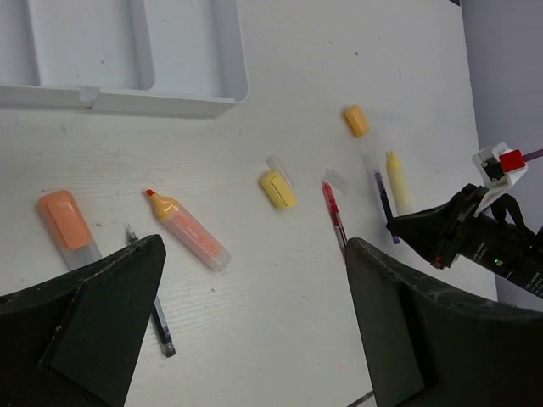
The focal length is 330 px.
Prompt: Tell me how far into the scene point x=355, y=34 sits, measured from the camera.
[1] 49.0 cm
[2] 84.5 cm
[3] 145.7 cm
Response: 1

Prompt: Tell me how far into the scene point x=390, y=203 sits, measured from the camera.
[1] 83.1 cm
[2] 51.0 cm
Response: 2

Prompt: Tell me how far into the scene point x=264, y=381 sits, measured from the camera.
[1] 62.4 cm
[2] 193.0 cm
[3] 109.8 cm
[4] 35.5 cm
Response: 4

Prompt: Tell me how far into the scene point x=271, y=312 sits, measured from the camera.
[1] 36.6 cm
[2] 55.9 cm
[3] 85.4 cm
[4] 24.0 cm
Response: 1

